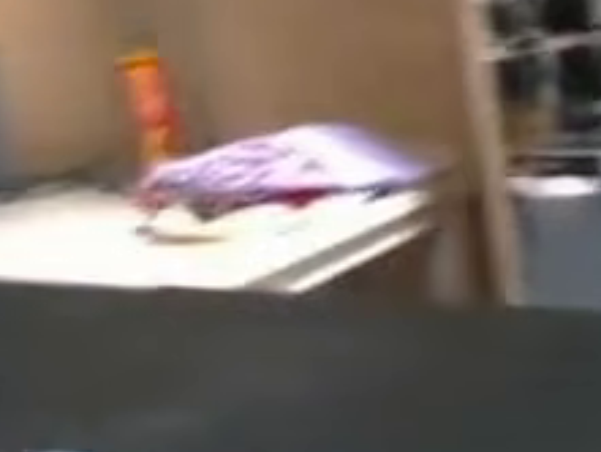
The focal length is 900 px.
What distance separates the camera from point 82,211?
4.647ft

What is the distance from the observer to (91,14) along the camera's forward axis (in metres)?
2.189

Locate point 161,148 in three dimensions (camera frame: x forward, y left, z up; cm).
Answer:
(164.0, 22.4, 12.8)

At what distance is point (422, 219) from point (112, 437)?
2.408 ft

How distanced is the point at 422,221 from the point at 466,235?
125 millimetres

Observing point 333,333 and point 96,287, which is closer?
point 333,333

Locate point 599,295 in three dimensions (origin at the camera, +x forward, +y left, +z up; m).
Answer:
(3.075, -1.064, -0.241)

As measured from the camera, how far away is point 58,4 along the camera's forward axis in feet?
7.123

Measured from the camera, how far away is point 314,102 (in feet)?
5.493

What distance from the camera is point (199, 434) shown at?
0.543 metres

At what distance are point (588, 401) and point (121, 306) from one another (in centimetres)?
48.8

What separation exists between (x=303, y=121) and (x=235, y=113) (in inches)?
5.17

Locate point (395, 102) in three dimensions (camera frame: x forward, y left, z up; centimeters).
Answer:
(162.0, -17.3, 21.9)

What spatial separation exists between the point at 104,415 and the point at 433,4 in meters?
1.125

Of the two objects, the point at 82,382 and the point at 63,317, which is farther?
the point at 63,317

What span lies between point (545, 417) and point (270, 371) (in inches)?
8.35

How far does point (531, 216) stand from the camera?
434.9cm

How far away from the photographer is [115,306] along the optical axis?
85.5 centimetres

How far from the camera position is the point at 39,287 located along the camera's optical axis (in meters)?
0.978

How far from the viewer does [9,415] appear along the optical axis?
63.2 centimetres

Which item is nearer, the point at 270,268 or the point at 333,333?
the point at 333,333
